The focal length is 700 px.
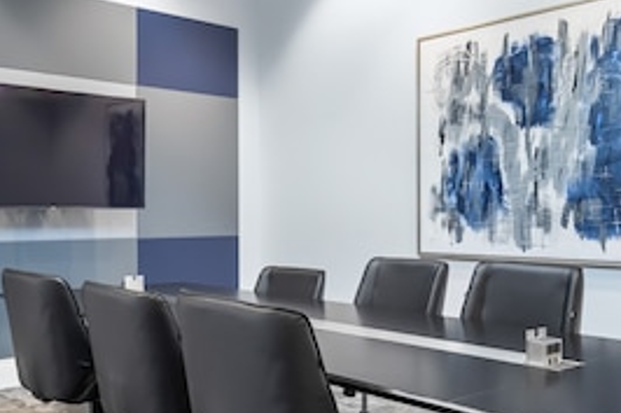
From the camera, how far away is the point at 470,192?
16.1 ft

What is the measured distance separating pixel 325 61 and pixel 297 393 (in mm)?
4487

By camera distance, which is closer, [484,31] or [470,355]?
[470,355]

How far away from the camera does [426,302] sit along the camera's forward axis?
3557 millimetres

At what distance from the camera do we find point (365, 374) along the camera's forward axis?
6.91ft

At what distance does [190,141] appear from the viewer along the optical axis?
6117mm

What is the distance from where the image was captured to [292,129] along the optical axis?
6.29m

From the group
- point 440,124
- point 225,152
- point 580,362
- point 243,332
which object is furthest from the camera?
point 225,152

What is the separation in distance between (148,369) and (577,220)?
2983 millimetres

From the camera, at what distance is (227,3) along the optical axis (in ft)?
21.2

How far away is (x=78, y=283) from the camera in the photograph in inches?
211

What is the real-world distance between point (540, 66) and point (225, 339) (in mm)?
3367

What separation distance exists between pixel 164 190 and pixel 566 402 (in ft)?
14.9

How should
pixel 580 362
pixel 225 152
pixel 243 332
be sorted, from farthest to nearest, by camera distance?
pixel 225 152, pixel 580 362, pixel 243 332

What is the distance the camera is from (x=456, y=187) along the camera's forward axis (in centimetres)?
499

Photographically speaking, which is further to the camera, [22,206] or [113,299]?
[22,206]

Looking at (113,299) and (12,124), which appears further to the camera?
(12,124)

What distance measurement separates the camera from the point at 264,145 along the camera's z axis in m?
6.62

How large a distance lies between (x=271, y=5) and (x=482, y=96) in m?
2.50

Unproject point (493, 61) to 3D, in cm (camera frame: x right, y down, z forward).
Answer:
(121, -97, 481)

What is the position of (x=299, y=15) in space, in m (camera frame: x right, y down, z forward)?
(-0.11, -1.69, 6.22)

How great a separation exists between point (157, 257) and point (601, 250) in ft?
11.2

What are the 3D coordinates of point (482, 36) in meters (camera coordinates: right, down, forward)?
(1.15, -1.16, 4.88)
